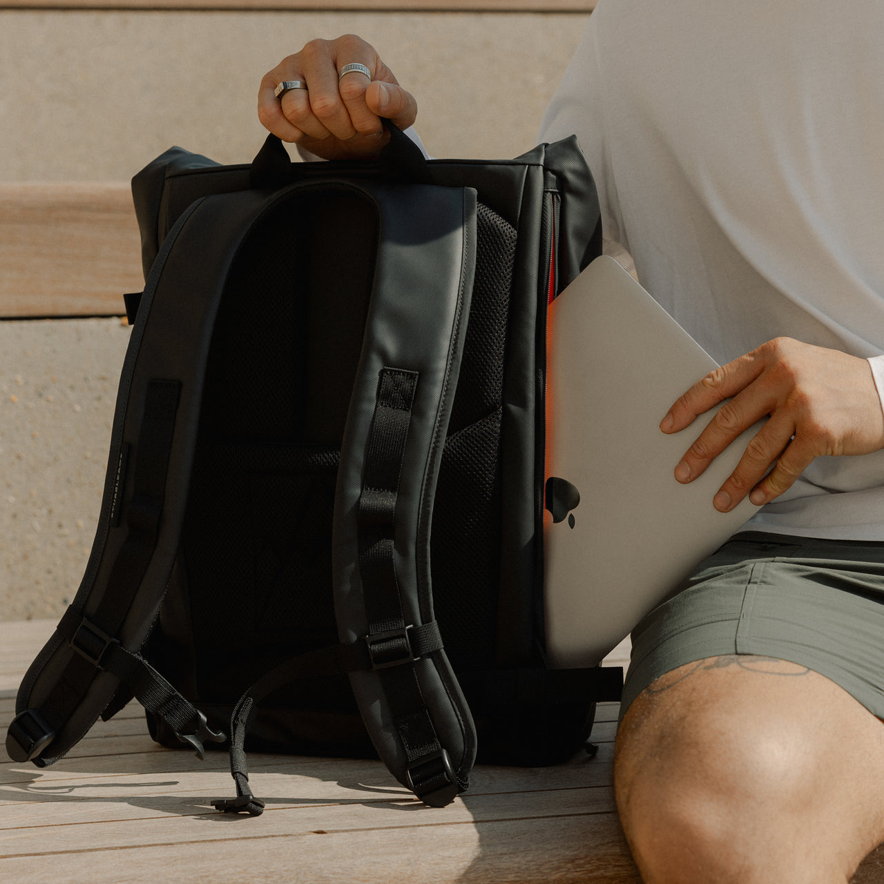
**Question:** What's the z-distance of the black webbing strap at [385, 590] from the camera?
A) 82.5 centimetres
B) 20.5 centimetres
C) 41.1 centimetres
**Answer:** A) 82.5 centimetres

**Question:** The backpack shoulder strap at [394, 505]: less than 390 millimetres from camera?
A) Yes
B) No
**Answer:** B) No

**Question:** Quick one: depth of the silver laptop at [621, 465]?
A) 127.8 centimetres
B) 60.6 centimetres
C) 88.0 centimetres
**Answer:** C) 88.0 centimetres

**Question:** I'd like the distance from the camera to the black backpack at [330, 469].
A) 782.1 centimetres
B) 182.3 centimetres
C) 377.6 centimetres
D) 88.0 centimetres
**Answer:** D) 88.0 centimetres

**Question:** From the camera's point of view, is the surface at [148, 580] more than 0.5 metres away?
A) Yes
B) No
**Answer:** A) Yes

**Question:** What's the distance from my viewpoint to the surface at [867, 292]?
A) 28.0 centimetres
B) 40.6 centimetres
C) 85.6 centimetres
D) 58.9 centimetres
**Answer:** C) 85.6 centimetres

